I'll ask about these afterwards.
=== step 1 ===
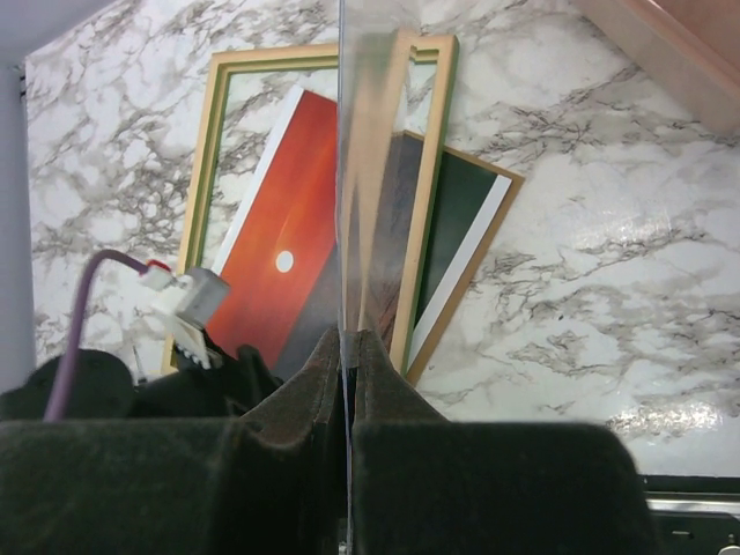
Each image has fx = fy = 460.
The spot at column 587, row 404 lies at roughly 16.6 inches from the camera.
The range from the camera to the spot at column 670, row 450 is 15.5 inches.
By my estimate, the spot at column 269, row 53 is 22.8 inches from the camera.
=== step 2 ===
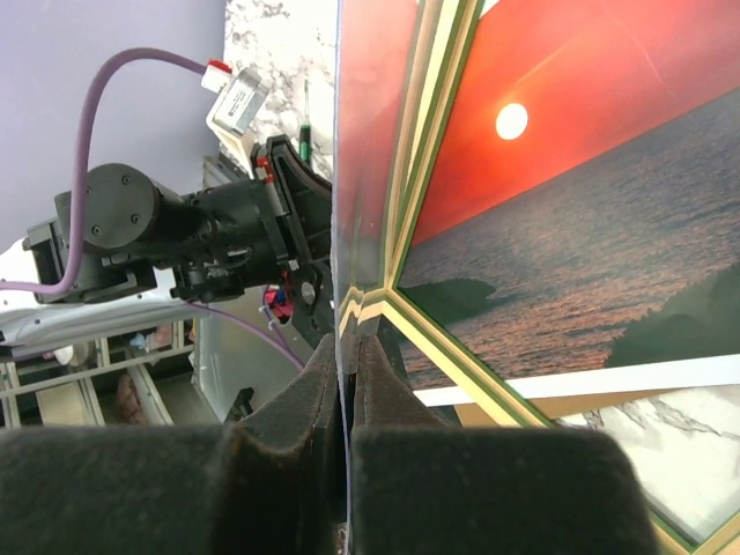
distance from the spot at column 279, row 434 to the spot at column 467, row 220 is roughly 12.8 inches
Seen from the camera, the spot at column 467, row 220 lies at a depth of 14.7 inches.
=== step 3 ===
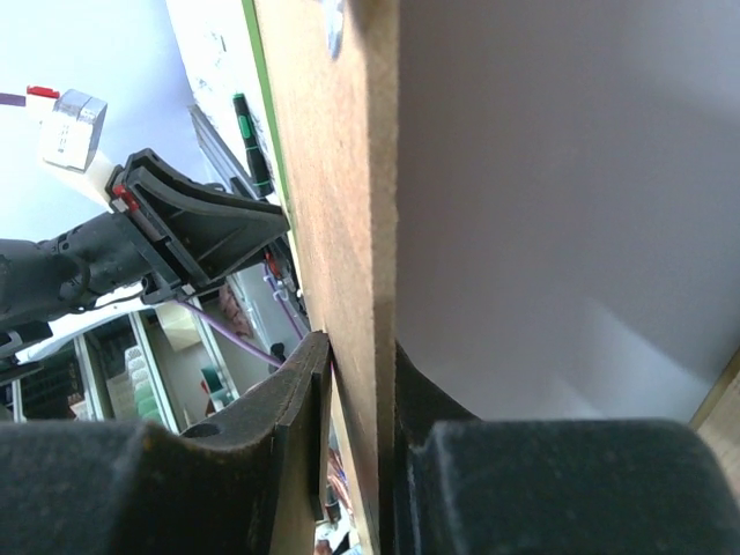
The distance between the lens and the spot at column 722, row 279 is 4.4 inches.
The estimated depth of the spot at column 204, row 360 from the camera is 101.0 inches.
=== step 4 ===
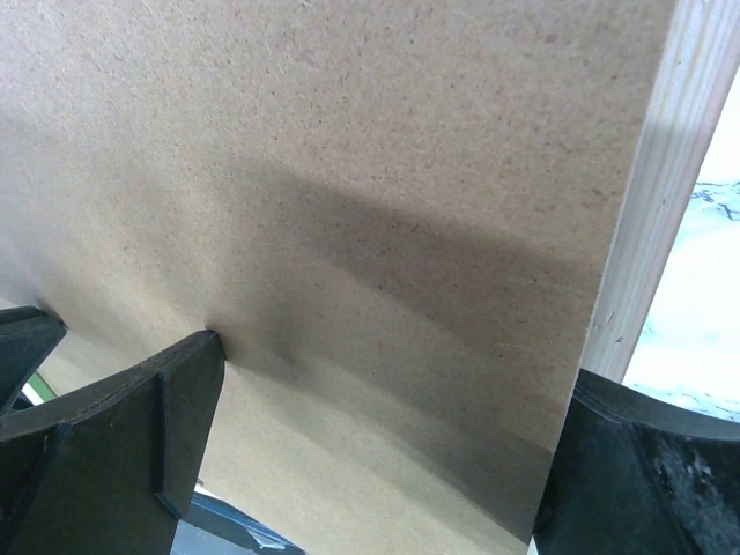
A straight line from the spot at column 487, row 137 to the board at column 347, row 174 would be 1.1 inches long.
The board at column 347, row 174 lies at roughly 3.2 inches from the camera.
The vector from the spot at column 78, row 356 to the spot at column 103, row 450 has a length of 8.2 inches.
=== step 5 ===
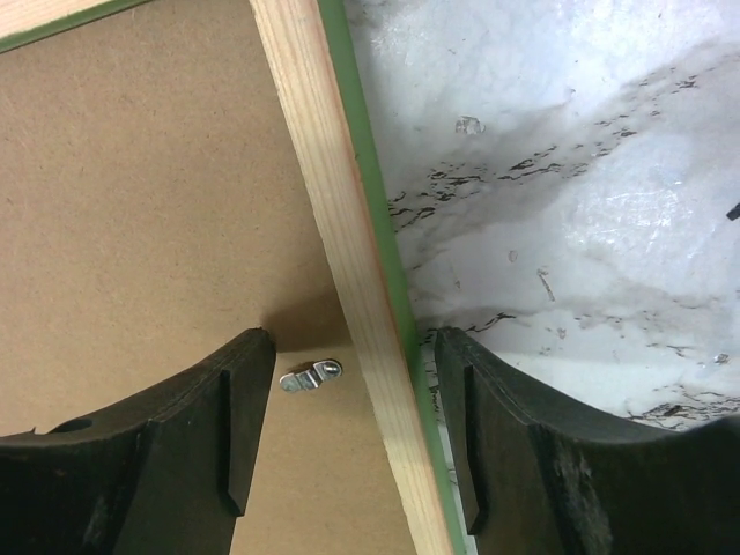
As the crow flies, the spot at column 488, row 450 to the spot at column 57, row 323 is 6.7 inches.
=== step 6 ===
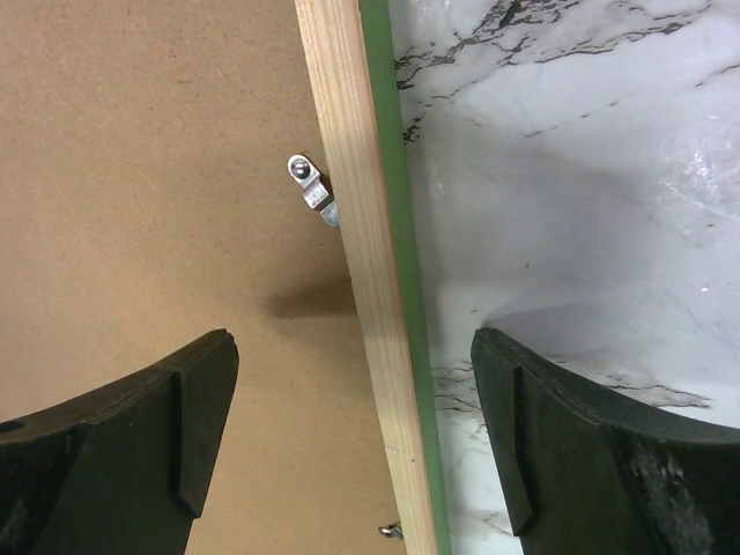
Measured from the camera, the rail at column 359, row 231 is 4.8 inches away.
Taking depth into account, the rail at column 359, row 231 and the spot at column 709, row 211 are 3.4 inches apart.
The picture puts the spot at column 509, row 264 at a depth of 5.3 inches.
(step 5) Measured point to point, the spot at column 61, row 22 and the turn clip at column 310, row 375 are 4.9 inches apart.
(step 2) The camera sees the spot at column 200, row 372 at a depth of 41.2 inches.
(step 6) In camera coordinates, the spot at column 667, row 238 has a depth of 4.5 inches.
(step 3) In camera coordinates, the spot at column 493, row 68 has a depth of 6.0 inches.
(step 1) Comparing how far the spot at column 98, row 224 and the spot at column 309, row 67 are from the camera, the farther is the spot at column 98, row 224.
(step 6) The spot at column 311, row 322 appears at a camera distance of 6.5 inches.
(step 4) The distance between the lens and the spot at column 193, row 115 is 3.7 inches.
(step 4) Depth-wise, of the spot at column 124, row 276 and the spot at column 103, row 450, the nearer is the spot at column 103, row 450.
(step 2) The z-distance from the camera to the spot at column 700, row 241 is 9.8 inches.
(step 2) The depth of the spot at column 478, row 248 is 14.6 inches.
